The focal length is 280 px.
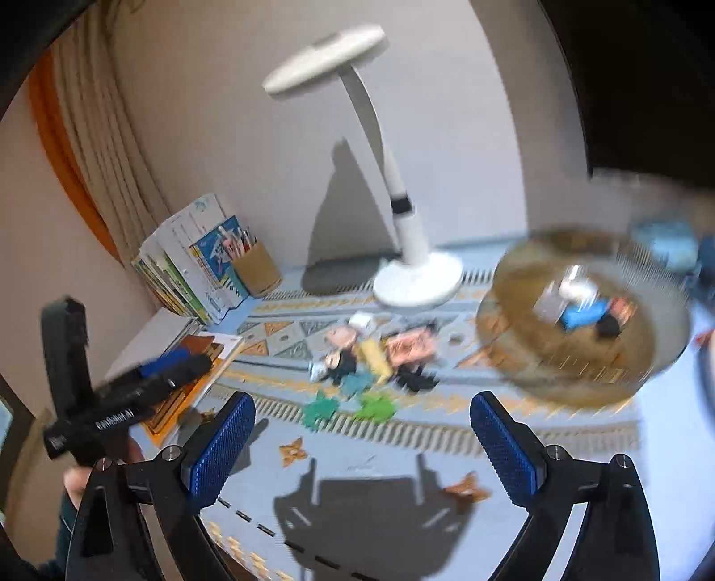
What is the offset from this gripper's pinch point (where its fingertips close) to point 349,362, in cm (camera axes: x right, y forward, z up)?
(-1.5, 21.8, -2.2)

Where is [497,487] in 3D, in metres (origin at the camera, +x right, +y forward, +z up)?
(0.122, 0.189, -0.153)

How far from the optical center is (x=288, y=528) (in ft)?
0.72

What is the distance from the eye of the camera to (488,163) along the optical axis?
370 millimetres

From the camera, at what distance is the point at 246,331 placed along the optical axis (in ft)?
1.85

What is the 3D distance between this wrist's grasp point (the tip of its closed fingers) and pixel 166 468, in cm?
9.3

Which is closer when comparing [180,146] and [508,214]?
[508,214]

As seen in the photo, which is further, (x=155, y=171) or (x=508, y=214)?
(x=155, y=171)

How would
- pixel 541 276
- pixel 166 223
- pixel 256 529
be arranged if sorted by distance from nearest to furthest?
pixel 256 529 < pixel 541 276 < pixel 166 223

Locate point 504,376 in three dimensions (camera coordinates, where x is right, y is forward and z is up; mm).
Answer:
(162, 276, -68)

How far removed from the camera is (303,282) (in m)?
0.64

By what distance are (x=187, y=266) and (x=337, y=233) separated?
14.72 inches

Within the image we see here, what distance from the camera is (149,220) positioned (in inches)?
25.26

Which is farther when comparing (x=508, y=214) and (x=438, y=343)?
(x=508, y=214)

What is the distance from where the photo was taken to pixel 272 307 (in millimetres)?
598

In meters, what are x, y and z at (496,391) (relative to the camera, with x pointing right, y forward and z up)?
(0.148, 0.266, -0.081)

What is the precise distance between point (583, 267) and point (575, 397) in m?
0.21

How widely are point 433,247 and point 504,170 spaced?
21.2cm

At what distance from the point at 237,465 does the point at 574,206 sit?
0.67 m

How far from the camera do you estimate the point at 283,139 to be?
46.5cm

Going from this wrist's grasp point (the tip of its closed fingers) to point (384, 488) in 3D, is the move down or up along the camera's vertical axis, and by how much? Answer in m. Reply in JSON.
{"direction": "down", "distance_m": 0.130}

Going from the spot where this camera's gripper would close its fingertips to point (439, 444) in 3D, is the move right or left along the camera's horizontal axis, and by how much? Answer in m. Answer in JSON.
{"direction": "right", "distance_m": 0.078}

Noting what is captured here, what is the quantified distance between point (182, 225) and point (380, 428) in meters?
0.63

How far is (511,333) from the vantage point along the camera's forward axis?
0.31 metres

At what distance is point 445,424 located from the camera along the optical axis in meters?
0.26

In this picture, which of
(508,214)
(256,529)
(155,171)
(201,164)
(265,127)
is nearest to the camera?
(256,529)

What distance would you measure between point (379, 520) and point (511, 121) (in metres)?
0.55
